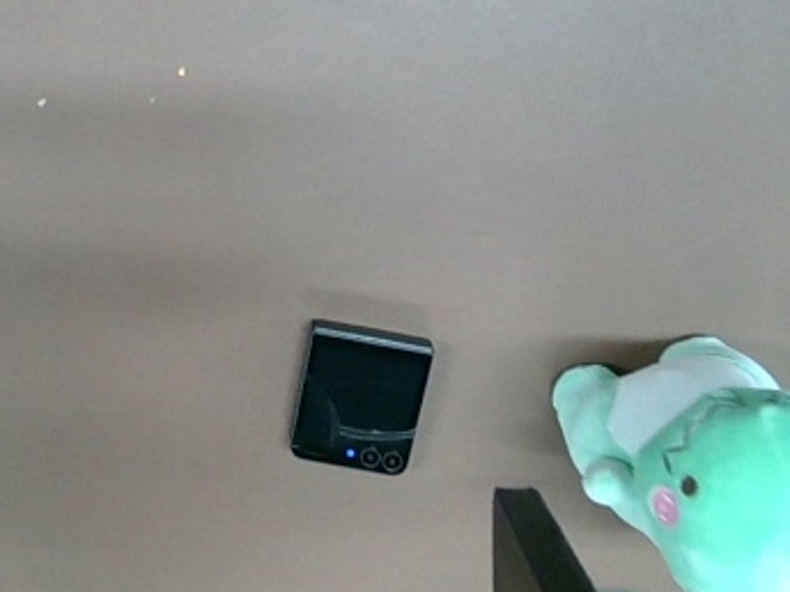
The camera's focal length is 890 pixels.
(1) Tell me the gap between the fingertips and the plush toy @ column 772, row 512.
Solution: Around 28 centimetres, I'd say.
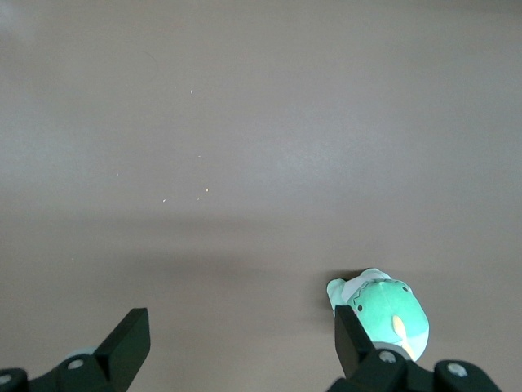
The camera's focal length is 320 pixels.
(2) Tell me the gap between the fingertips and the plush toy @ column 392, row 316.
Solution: Around 31 centimetres, I'd say.
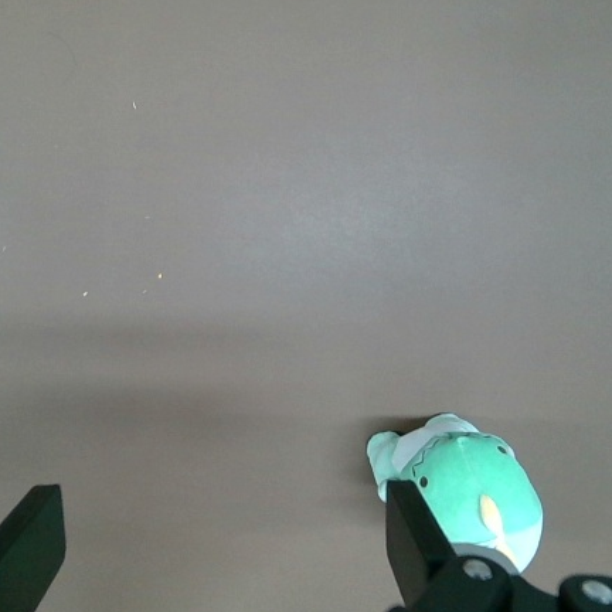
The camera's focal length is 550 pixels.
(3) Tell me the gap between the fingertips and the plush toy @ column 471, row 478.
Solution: Around 31 centimetres, I'd say.
